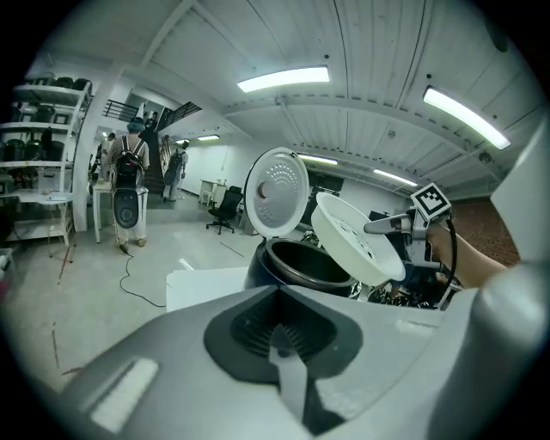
Between the cooker @ [297, 262] and the point at [195, 232], the object deeper in the scene is the point at [195, 232].
Between the point at [172, 266] and the point at [226, 271], the object deeper in the scene is the point at [172, 266].
Between the point at [205, 175] and the point at [377, 119], the object deeper in the scene is the point at [205, 175].
